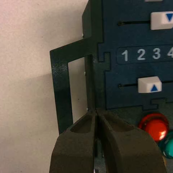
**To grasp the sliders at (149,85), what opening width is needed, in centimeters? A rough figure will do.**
Around 2 centimeters

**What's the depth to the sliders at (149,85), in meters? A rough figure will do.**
Around 0.14 meters

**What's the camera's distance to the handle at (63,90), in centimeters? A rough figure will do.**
Around 14 centimeters

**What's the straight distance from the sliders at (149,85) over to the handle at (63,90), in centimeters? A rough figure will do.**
Around 8 centimeters

